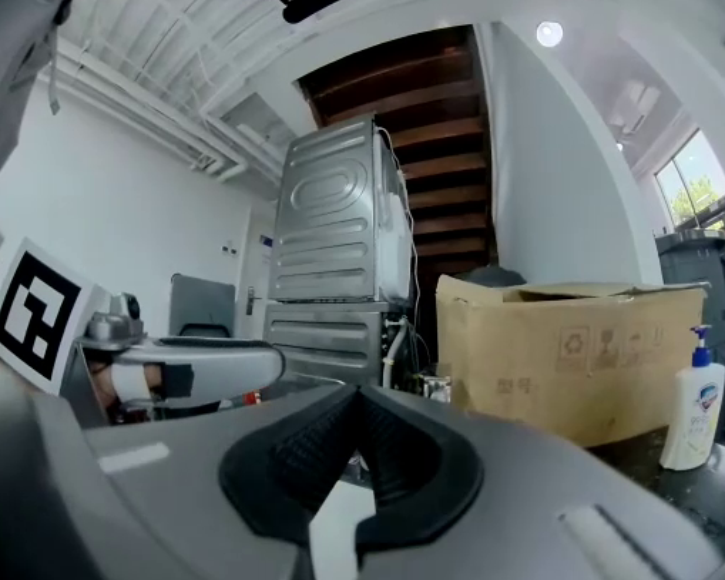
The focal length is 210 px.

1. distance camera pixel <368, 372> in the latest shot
643 mm.
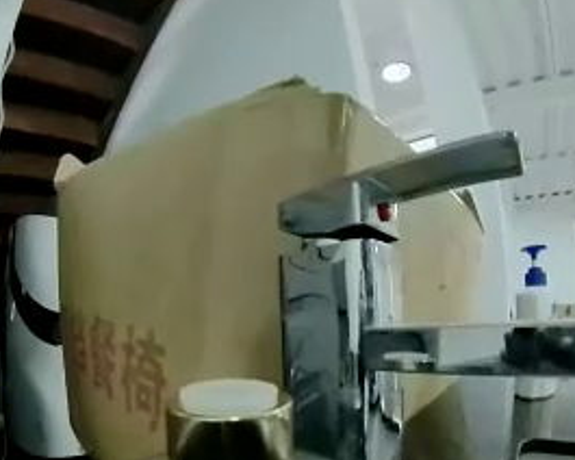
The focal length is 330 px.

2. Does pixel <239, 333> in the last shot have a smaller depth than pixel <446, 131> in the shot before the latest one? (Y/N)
Y.
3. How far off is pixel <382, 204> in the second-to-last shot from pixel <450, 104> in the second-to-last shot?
1184 mm.
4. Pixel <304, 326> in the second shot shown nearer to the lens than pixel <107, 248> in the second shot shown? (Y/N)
Y.
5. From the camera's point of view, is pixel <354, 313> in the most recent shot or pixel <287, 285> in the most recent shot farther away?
Pixel <287, 285> in the most recent shot.
